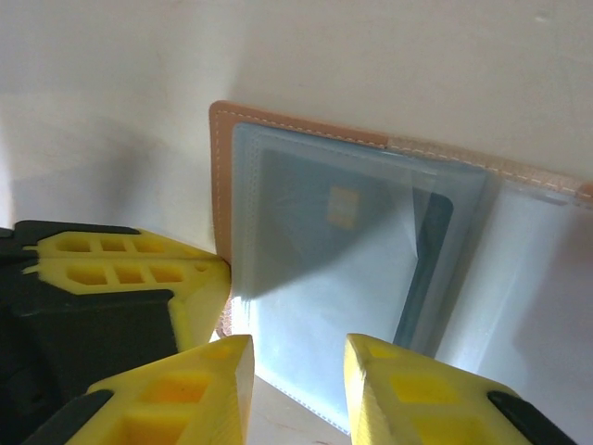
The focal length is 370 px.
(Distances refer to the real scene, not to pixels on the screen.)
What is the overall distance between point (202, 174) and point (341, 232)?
0.07 meters

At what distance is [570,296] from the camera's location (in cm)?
8.6

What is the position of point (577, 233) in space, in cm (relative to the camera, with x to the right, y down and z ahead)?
(6.4, 0.2, 8.1)

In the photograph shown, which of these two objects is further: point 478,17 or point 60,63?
point 60,63

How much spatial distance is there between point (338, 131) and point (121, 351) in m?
0.09

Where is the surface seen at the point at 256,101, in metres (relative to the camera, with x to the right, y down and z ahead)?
(-0.012, -0.038, 0.116)

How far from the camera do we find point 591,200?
0.08 metres

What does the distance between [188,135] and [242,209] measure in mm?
39

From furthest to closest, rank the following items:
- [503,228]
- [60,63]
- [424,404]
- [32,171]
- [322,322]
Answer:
[32,171]
[60,63]
[322,322]
[503,228]
[424,404]

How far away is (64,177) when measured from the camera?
197 millimetres

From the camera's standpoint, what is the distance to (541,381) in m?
0.10

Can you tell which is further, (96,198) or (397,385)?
(96,198)

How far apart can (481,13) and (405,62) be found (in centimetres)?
1.8

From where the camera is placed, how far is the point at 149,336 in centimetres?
10.5

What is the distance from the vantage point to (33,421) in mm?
100

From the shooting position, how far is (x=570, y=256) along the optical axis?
0.272 ft

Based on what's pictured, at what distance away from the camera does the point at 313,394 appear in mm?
132
